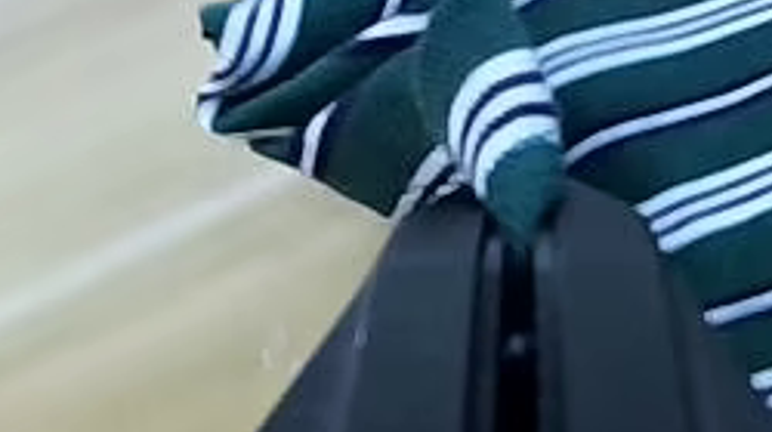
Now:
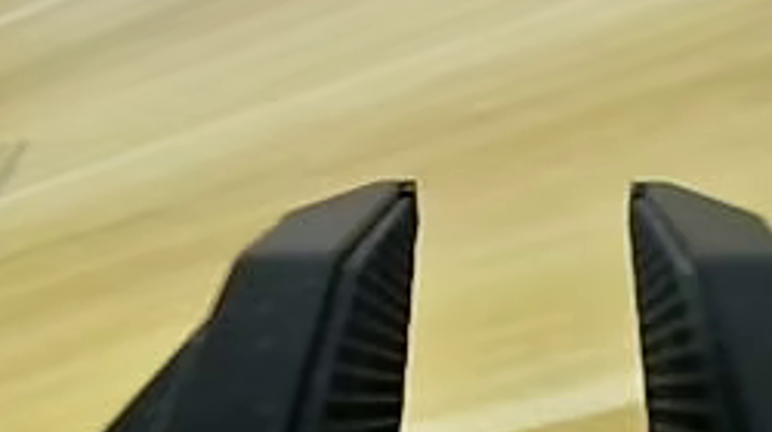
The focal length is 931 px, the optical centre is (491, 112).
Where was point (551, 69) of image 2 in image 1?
out of view
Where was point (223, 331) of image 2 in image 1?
on the gripper
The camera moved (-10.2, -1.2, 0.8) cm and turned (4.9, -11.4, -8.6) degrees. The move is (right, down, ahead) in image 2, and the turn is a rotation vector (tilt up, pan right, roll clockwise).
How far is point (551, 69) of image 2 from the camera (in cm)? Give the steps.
Match in image 1: out of view, so can't triangulate
Depth by eye: about 27.1 cm
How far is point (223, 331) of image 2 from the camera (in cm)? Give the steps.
Match in image 1: it moves with the camera, so can't triangulate
Depth by eye: about 6.8 cm
